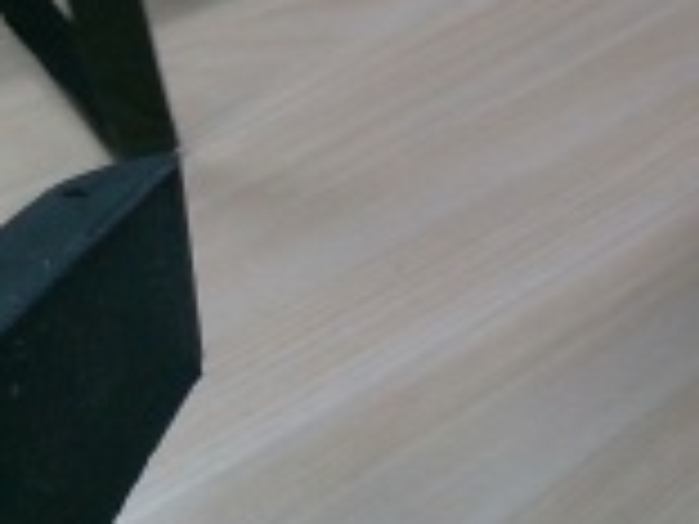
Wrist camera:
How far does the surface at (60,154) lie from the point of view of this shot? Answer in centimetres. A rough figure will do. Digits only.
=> 29
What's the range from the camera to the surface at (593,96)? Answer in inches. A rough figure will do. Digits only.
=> 11
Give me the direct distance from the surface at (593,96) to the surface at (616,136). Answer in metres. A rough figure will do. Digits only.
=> 0.02
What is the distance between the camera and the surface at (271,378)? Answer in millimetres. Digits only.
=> 220
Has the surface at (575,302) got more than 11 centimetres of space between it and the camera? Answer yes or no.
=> yes
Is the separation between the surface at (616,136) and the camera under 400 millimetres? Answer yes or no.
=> yes
